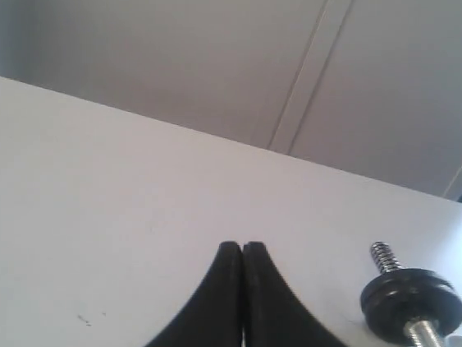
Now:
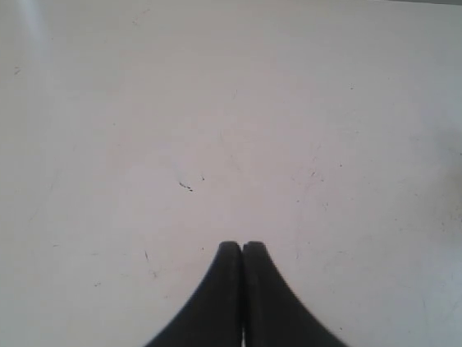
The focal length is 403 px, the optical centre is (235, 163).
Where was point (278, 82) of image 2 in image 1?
[197, 219]
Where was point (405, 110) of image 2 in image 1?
[302, 264]
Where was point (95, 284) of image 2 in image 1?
out of view
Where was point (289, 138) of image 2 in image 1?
[196, 278]
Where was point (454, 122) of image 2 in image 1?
[340, 281]
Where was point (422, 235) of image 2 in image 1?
out of view
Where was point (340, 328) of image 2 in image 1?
out of view
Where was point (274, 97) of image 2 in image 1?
[190, 233]
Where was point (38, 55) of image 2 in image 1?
out of view
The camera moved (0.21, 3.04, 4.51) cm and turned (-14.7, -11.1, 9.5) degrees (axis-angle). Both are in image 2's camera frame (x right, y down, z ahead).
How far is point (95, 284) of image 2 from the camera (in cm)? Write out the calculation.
Match in image 1: out of view, so can't triangulate
Depth by eye ≈ 24.8 cm
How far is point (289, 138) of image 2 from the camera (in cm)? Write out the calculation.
Match in image 1: (196, 278)
Lens distortion: small
Corrected for the turn = (196, 278) rotated by (14.7, 11.1, -9.5) degrees = (285, 170)
Parallax in y = 170 − 138 = 32 px
Pixels from centre = 170 − 163 = 7 px
Depth = (focal length × move down − pixels from centre × move ahead) / parallax = (403 × 3.04 − 7 × 4.51) / 32 = (1225.12 − 31.57) / 32 = 1193.55 / 32 = 37.3 cm
